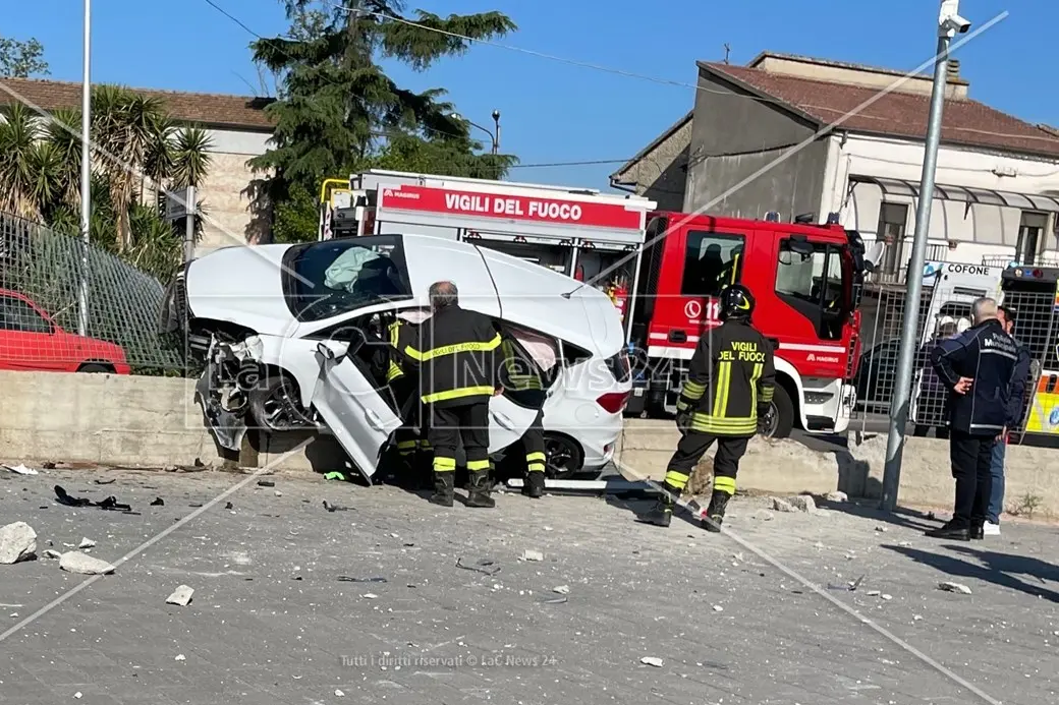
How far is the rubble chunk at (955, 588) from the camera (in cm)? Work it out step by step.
Endpoints: (938, 584), (971, 591)
Actual size ≈ 20.9 cm
Size in pixels = sqrt((971 - 938)^2 + (591 - 584)^2) = 34 px
Focal length ≈ 1110 px
Depth = focal length * actual size / size in pixels = 1110 * 20.9 / 34 = 682.3 cm
